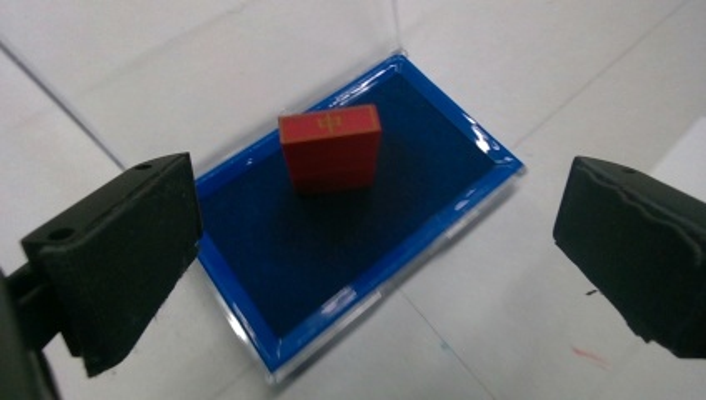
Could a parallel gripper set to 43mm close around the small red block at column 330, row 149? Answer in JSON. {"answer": true}
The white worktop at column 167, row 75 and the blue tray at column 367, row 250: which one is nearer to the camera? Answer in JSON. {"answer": "blue tray"}
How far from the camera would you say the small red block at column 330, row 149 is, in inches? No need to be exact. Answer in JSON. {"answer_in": 5}
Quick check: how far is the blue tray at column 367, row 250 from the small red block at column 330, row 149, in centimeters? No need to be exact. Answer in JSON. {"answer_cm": 4}
